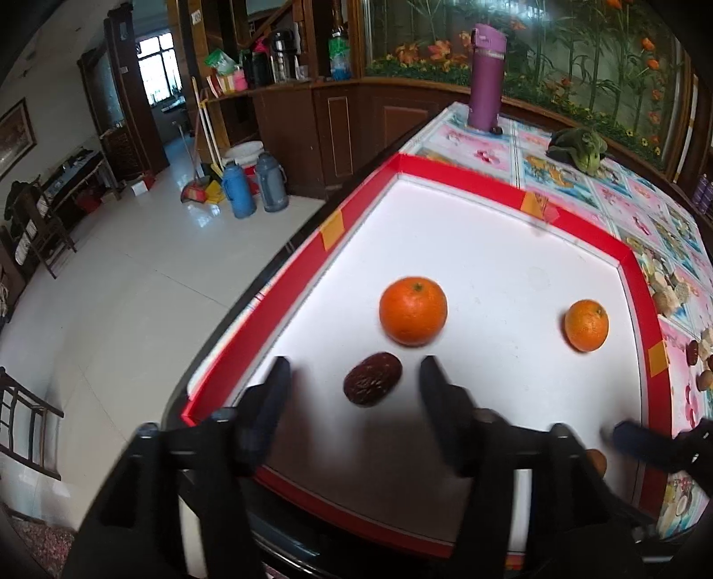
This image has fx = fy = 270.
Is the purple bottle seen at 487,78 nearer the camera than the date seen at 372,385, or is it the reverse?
Pretty sure it's the date.
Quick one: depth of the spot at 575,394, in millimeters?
That's 111 millimeters.
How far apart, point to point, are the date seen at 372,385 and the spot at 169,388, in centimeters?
The distance is about 111.8 centimeters.
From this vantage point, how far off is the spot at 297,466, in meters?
Around 0.103 meters.
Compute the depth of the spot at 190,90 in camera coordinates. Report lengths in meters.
1.234 meters or so.
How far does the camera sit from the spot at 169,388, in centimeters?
Close to 87.1 centimeters.
